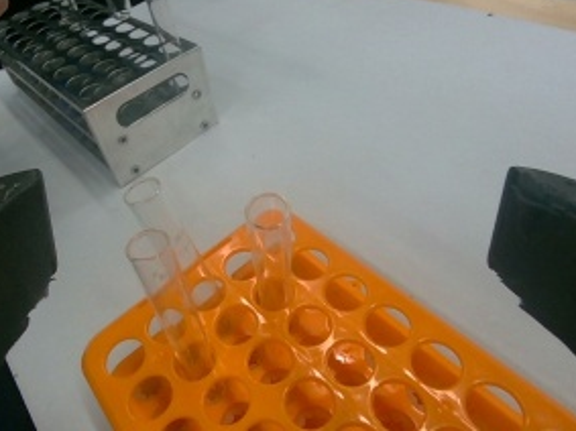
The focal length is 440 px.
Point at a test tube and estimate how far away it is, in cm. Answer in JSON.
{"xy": [151, 257], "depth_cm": 14.0}
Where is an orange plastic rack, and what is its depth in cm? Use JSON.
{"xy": [349, 362], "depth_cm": 17.5}
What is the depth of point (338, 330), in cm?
18.1
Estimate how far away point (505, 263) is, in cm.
8.1
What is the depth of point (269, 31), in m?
0.483
